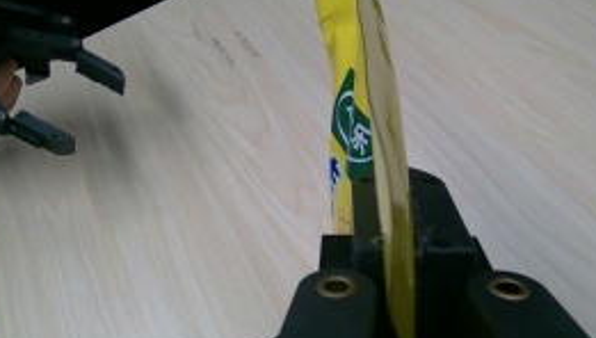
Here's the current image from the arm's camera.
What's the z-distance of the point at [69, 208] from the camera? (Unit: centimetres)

~43.2 centimeters

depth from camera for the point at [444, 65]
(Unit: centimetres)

~43.0 centimeters

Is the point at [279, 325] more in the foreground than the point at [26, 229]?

yes

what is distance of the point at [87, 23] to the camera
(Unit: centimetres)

~70.5 centimeters

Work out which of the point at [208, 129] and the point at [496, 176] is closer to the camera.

the point at [496, 176]

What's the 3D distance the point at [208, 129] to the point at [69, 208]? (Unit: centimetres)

~13.3 centimeters

